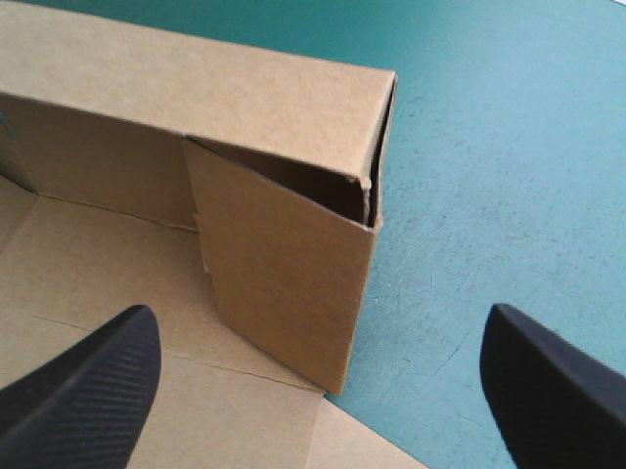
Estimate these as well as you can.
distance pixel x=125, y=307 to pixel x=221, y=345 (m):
0.080
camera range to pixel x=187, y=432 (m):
0.331
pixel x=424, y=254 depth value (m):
0.387
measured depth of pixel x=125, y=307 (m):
0.368
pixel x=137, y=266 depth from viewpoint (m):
0.381
